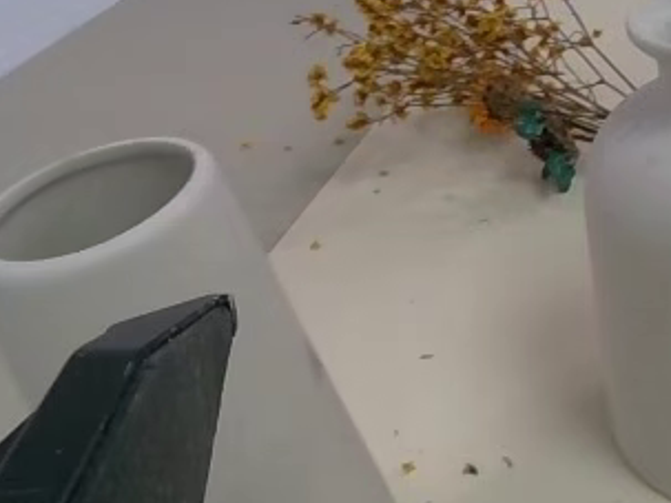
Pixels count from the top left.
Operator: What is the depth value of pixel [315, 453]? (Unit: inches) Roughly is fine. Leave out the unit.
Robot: 9
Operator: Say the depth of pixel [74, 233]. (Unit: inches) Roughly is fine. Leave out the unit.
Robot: 8
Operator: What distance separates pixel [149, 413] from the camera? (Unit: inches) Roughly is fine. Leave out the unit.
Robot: 3
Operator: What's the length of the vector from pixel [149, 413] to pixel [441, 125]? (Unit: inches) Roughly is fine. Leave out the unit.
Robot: 17
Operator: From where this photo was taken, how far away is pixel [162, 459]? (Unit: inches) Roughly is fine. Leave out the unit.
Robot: 3
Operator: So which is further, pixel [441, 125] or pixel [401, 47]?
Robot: pixel [441, 125]
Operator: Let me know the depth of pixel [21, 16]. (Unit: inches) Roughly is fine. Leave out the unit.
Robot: 31
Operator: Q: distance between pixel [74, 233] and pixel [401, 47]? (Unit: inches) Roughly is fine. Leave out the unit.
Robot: 10
